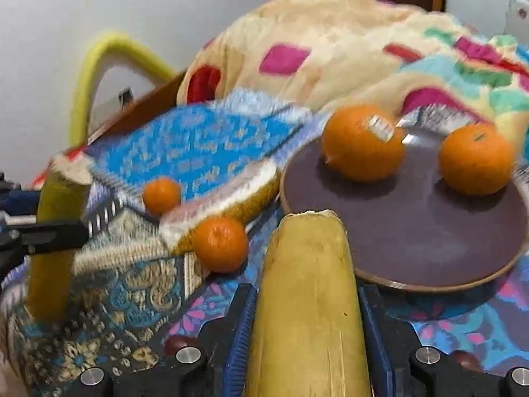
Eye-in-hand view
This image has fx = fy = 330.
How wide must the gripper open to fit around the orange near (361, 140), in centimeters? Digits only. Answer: 6.2
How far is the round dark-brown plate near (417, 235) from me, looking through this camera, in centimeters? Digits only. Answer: 22.0
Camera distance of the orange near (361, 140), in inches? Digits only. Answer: 9.0
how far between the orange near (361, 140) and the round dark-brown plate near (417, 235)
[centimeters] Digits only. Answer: 7.9
